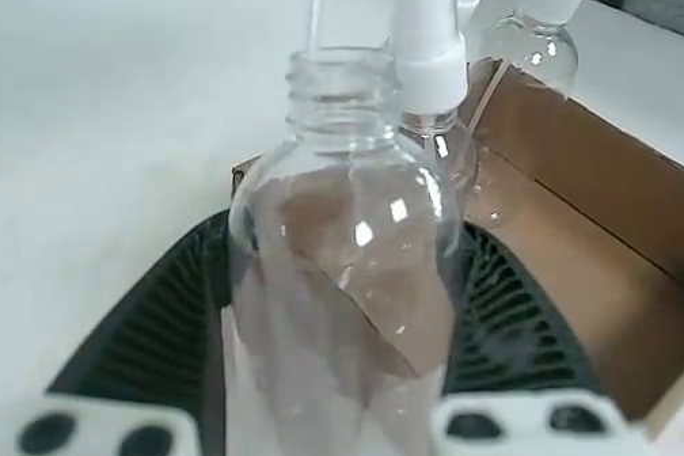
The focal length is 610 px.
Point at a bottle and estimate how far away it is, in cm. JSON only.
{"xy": [344, 223], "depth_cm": 11.0}
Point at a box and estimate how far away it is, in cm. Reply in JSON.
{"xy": [648, 257], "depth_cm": 28.8}
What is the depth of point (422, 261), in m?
0.115
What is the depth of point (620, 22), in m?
0.483
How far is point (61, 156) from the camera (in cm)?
29.2
